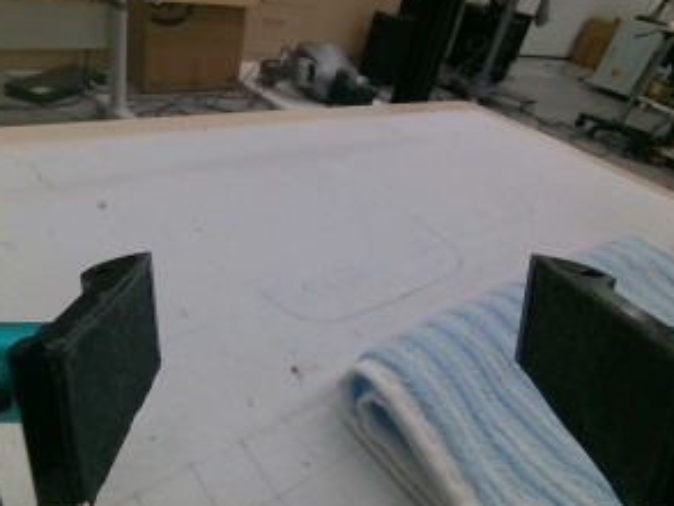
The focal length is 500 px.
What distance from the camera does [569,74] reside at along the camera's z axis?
4.428 meters

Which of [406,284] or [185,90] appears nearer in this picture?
[406,284]

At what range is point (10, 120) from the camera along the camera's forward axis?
1686 millimetres

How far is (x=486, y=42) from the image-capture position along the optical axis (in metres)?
3.541

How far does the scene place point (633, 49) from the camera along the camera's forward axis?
381.9 centimetres

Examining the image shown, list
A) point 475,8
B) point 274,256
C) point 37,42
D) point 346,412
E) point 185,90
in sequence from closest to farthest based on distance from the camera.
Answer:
point 346,412
point 274,256
point 37,42
point 185,90
point 475,8

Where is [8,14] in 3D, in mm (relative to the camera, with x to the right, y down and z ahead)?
(-1018, -739, 1456)

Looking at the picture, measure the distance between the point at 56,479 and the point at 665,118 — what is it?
13.935ft

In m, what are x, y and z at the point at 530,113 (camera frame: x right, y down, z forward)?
(1.258, -0.915, 3.420)

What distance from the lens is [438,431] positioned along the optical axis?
0.628 feet

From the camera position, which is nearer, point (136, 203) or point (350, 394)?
point (350, 394)

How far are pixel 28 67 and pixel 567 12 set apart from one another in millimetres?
4062

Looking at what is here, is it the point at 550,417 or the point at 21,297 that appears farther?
the point at 550,417

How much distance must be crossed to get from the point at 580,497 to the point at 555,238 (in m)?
0.232

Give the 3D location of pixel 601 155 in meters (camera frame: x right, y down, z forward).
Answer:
(1.536, -0.571, 3.073)

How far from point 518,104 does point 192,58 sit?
2277mm

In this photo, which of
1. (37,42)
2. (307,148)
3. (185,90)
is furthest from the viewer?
(185,90)

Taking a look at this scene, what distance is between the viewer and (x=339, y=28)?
2.973 metres

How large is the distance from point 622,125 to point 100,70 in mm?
3119

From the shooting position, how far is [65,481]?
0.064 meters

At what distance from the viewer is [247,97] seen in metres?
2.406

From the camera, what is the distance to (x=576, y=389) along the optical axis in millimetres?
88

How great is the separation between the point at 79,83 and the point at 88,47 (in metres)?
0.357
